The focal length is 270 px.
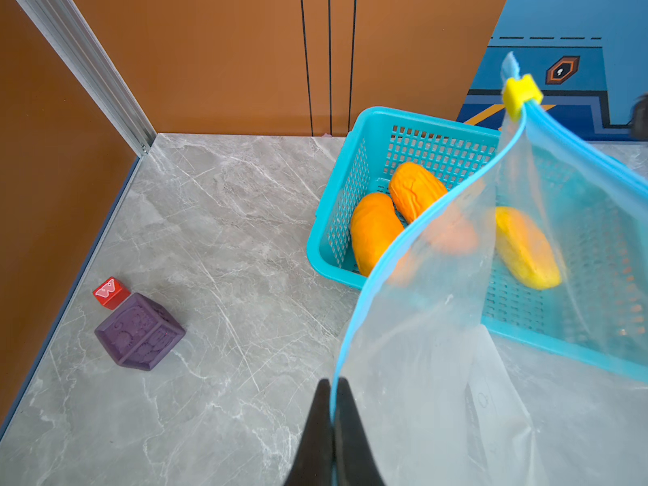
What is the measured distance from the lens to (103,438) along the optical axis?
12.21 inches

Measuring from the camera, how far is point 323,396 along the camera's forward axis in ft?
0.277

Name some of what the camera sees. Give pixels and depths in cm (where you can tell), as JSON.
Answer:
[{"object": "yellow slider", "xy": [521, 95]}, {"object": "red block", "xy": [110, 292], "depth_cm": 36.9}, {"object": "purple block", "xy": [139, 332], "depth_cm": 30.9}]

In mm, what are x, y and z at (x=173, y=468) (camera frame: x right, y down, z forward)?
(-156, 220, 293)

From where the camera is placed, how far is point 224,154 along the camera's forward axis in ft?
1.661

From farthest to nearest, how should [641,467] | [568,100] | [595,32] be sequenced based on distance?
[568,100], [595,32], [641,467]

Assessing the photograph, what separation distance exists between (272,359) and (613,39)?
0.642 m

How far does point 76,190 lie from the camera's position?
438mm

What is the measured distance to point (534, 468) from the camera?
0.277 m

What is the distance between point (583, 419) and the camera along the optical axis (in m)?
0.294

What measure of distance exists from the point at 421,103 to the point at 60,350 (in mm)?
632

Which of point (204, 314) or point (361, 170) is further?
point (361, 170)

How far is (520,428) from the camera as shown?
29.1 centimetres

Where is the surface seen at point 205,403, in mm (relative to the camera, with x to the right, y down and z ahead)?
(-135, 172, 320)

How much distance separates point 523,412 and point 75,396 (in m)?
0.512

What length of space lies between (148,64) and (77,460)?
0.511m

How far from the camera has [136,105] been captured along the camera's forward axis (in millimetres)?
511
